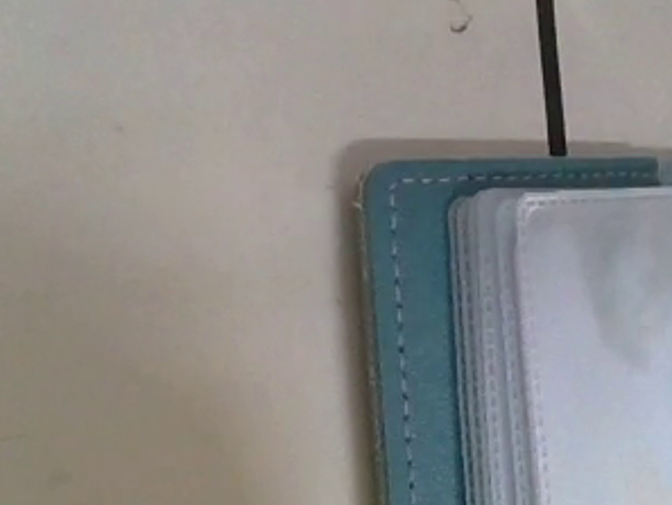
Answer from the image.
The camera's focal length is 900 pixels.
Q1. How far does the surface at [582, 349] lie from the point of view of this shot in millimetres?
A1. 122 mm

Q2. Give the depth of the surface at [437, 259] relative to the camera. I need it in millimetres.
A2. 116 mm

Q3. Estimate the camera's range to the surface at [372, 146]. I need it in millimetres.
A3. 121 mm

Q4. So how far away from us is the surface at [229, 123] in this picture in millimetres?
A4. 110 mm

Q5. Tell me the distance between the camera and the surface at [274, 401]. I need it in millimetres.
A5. 111 mm

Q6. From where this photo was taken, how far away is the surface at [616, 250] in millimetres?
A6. 127 mm

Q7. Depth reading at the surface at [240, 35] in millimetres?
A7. 112 mm

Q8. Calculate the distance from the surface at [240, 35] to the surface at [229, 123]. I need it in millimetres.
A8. 11 mm

